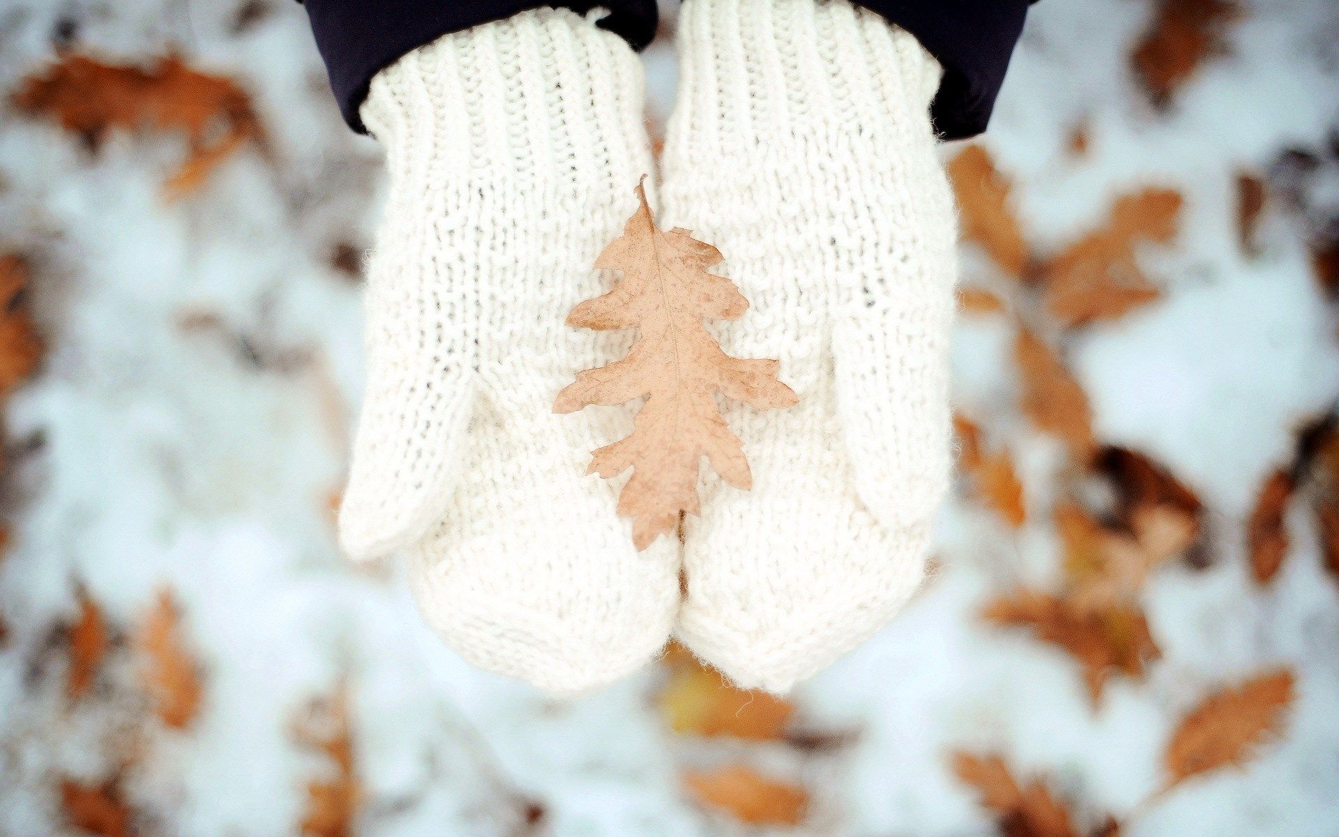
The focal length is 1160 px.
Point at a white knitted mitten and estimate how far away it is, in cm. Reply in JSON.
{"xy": [506, 351], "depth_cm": 40.1}
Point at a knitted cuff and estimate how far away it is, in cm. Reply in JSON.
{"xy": [513, 107], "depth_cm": 41.8}
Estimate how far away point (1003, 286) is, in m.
0.572
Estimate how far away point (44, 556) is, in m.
0.546
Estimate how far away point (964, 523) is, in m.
0.547
